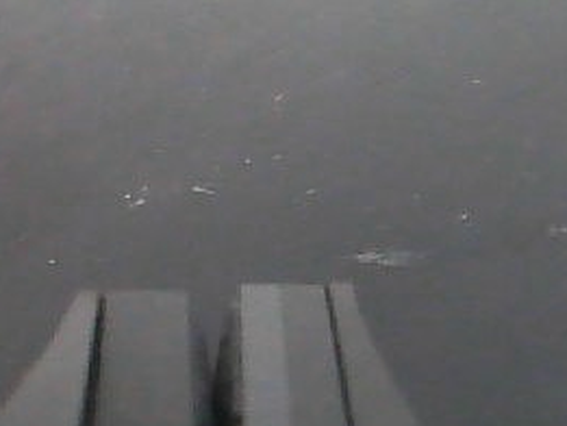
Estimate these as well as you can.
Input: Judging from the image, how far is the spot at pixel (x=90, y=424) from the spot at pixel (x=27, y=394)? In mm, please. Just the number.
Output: 7
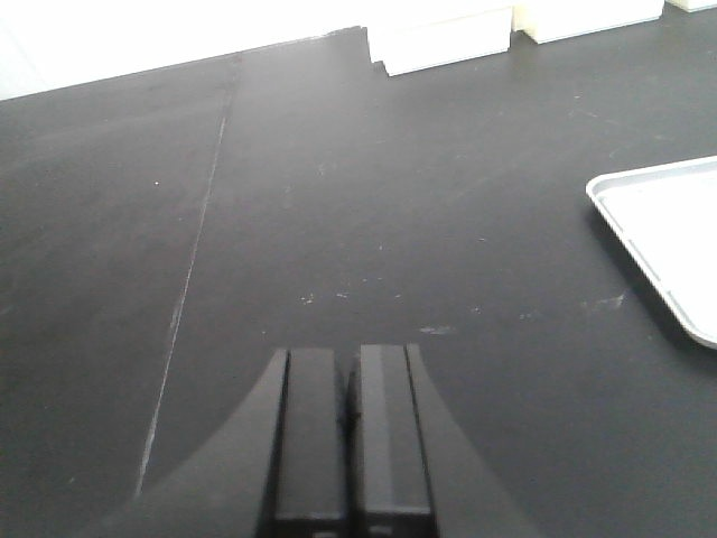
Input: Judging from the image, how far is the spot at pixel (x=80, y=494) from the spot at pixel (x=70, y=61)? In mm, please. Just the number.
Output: 667
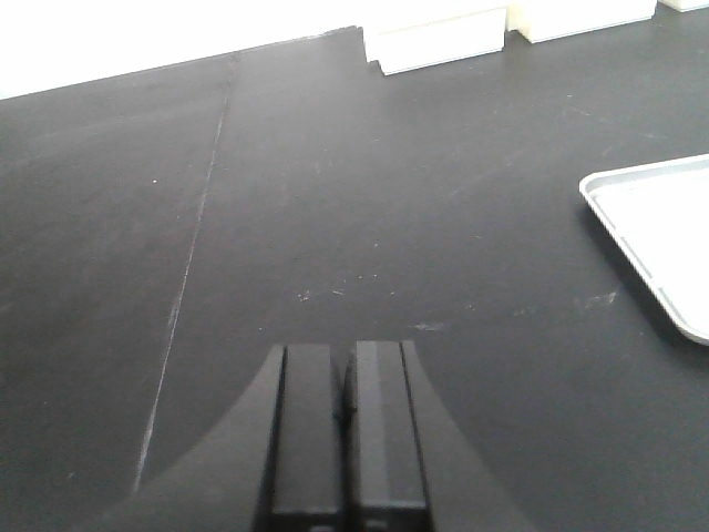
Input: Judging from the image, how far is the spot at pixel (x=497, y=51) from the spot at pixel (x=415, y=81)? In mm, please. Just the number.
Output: 99
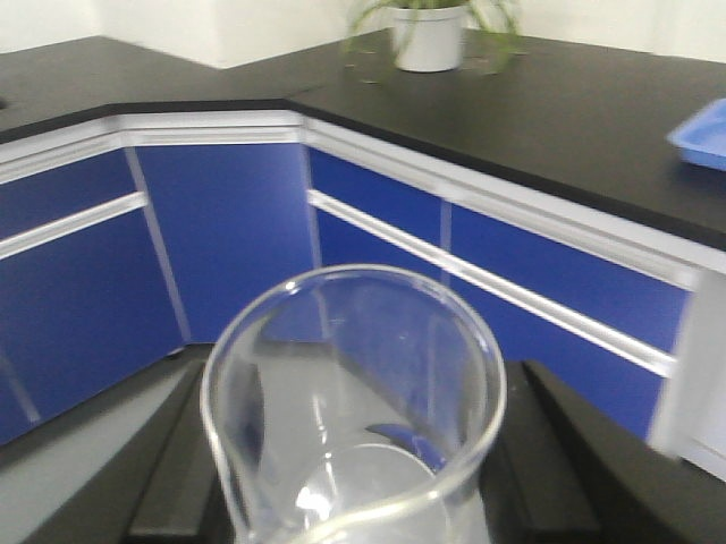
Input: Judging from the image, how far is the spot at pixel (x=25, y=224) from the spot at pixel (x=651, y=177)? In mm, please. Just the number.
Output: 1122
